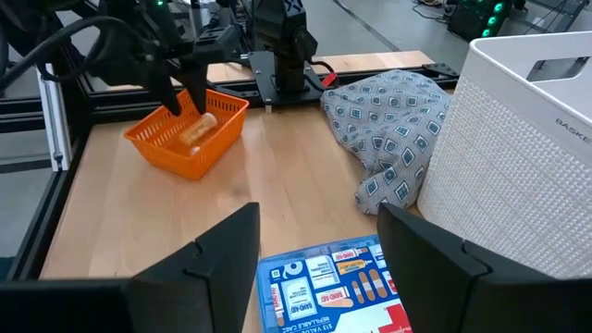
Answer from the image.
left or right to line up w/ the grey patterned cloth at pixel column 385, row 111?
right
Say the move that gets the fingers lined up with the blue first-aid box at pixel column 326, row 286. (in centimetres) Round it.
2 to the right, then 15 down
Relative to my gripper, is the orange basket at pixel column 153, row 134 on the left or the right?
left
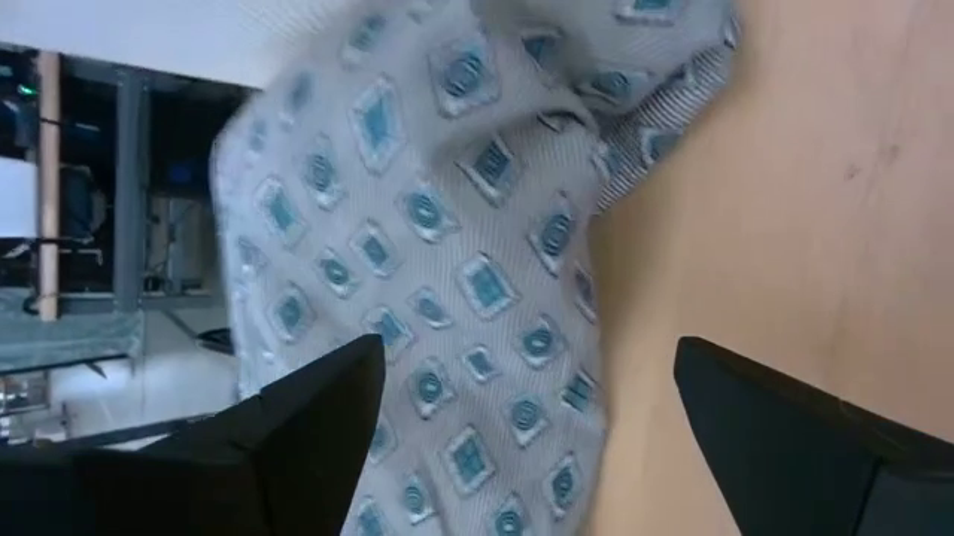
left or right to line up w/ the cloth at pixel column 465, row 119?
left
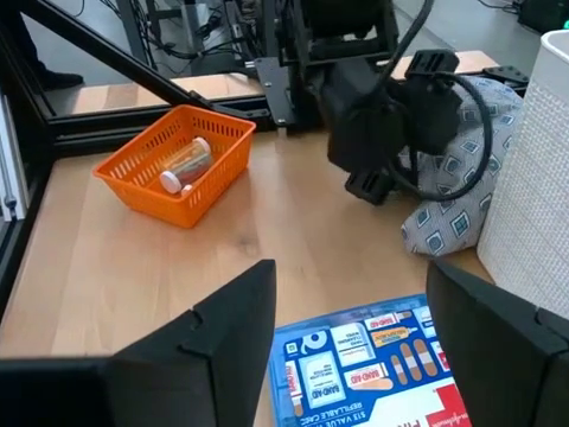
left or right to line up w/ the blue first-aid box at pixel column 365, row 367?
right
